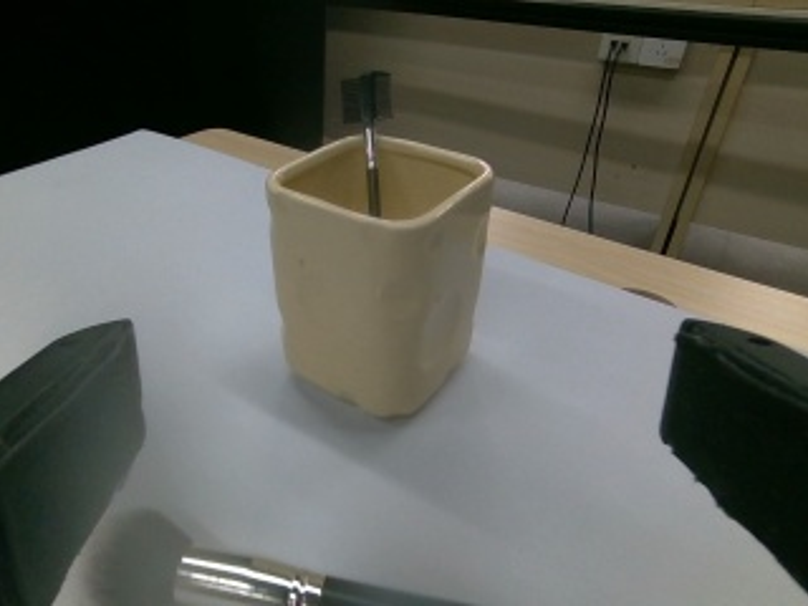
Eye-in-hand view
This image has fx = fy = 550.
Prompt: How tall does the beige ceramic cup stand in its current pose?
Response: About 10.7 centimetres.

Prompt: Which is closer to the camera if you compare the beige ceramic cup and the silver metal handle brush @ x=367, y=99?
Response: The beige ceramic cup.

